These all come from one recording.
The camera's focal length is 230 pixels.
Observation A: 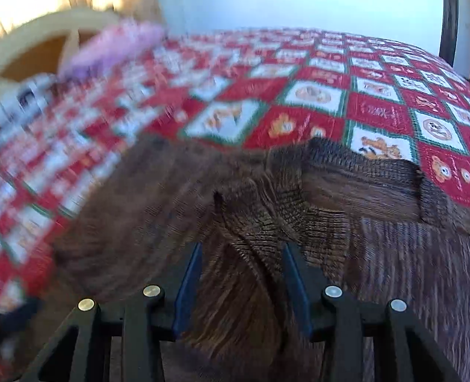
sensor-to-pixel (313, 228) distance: 15cm.
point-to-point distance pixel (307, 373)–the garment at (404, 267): 10cm.
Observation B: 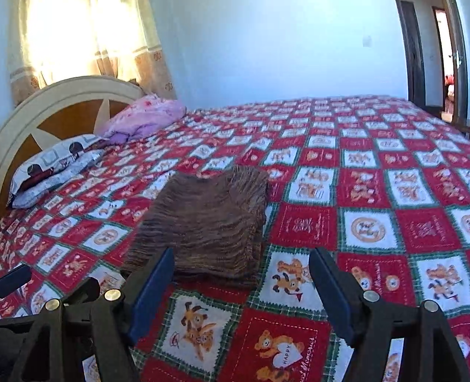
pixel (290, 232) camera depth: 31cm.
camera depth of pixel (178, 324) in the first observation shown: 7cm.
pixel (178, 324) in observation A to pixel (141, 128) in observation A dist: 32cm.
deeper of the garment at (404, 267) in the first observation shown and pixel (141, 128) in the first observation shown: Pixel (141, 128) in the first observation shown.
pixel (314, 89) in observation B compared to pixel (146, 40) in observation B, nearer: Pixel (146, 40) in observation B.
